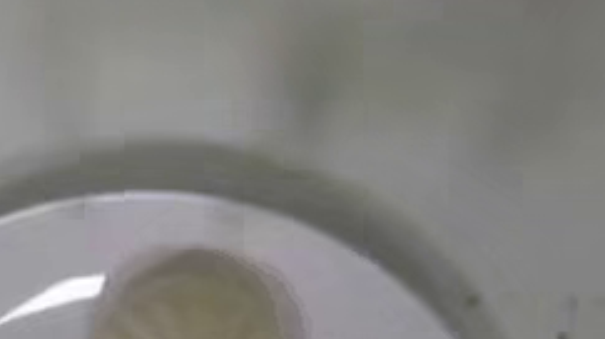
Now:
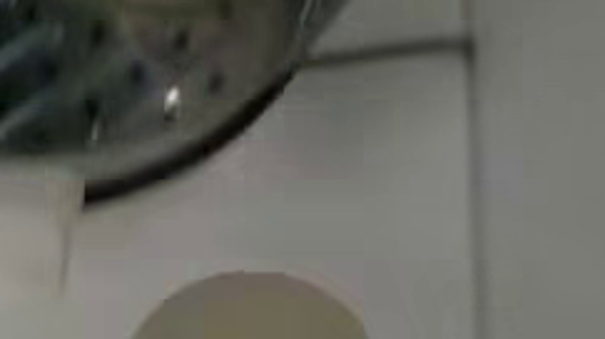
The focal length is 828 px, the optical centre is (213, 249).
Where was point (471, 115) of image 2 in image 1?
out of view
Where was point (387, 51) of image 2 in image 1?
out of view
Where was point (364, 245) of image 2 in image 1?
out of view
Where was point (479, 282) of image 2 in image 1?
out of view
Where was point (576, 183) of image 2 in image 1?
out of view
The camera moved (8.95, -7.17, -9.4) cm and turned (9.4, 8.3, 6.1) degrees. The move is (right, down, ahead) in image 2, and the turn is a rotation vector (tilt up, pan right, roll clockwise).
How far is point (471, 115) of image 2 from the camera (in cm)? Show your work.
In image 1: out of view, so can't triangulate
Depth by eye ≈ 54.4 cm
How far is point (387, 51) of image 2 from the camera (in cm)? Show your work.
In image 1: out of view, so can't triangulate
Depth by eye ≈ 54.1 cm
